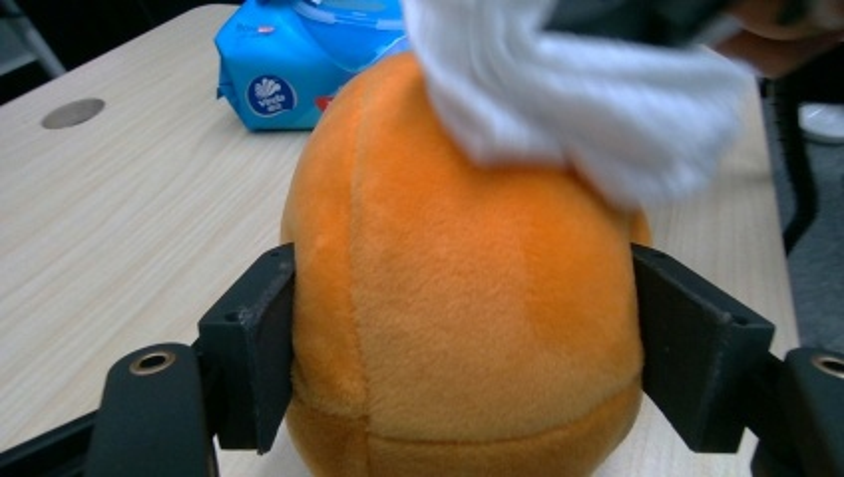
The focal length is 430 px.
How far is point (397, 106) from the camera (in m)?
0.076
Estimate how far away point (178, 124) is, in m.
0.340
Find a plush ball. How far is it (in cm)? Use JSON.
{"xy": [466, 346], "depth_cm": 6.5}
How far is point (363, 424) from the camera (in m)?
0.068
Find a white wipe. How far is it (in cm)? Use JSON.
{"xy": [614, 108], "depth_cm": 6.8}
